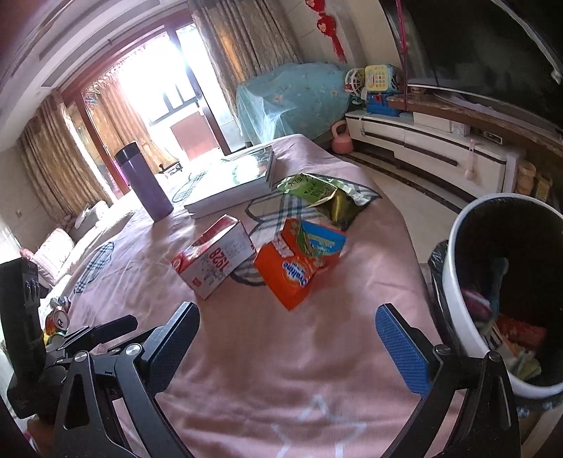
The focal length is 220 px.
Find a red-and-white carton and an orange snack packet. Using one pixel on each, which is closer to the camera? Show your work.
Red-and-white carton: at (215, 261), depth ≈ 21.3 cm
Orange snack packet: at (292, 275), depth ≈ 17.7 cm
Compare the depths: 17.7 < 21.3
Answer: orange snack packet
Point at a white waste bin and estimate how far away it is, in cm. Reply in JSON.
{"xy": [454, 282], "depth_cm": 11.1}
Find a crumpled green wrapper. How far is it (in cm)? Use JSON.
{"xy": [317, 191], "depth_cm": 24.9}
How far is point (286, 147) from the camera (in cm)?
47.3
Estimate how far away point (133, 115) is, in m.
2.426
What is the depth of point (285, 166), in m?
0.388
